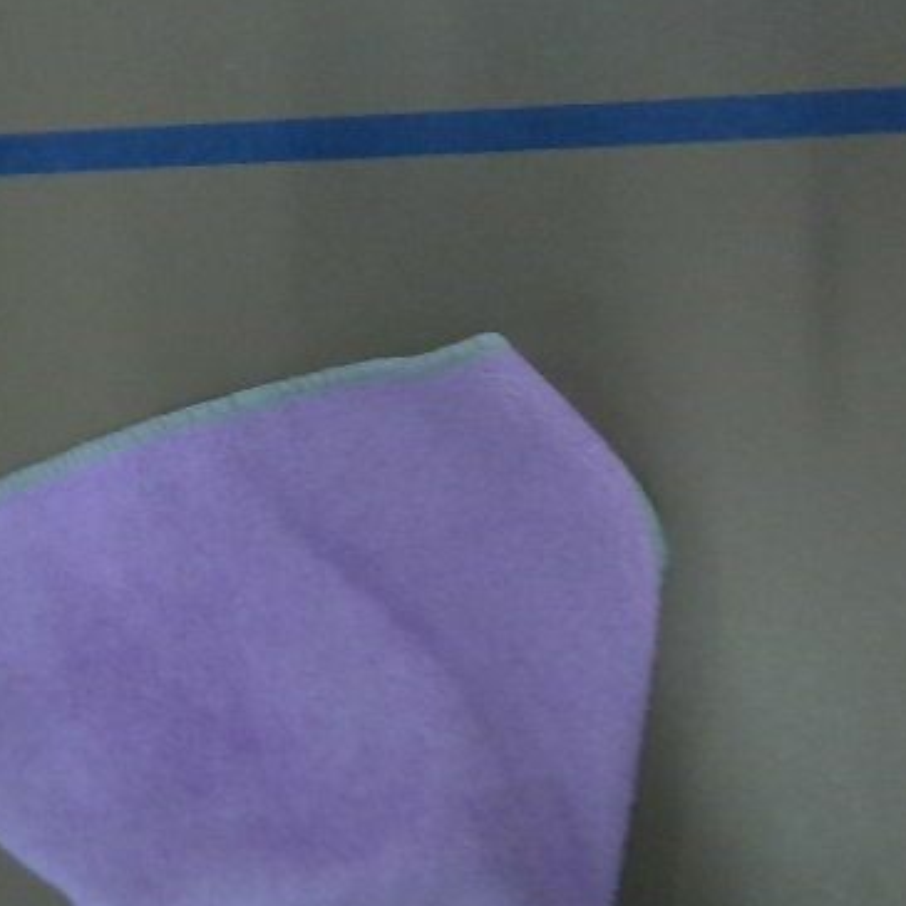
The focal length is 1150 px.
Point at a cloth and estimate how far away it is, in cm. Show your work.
Pixel: (281, 663)
Opposite edges: (1, 843), (653, 640)
Apparent size = √((653 − 1)² + (843 − 640)²) = 683 px
True size ≈ 16.5 cm
Distance from the camera = focal length × true size / apparent size = 1150 × 16.5 / 683 = 27.8 cm
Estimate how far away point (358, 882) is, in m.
0.268
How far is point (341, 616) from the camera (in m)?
0.281
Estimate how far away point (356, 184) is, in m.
0.279
